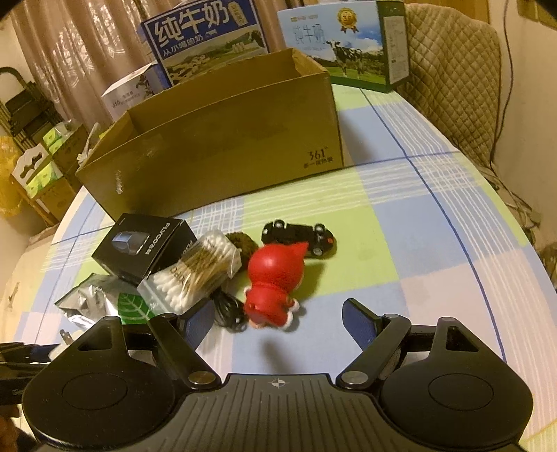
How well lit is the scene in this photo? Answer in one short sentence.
The scene is brightly and fairly evenly lit.

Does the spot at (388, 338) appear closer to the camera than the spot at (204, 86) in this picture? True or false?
True.

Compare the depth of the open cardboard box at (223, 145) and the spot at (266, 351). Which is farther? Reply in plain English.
The open cardboard box at (223, 145), by depth.

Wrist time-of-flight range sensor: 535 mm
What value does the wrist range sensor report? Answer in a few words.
535 mm

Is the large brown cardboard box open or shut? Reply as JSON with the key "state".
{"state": "open"}

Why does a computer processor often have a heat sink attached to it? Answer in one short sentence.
It draws heat away from the processor so that it doesn't overheat.

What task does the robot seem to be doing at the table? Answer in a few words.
Picking up small tabletop items

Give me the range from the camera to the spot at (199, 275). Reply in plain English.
I'd estimate 20.7 cm.

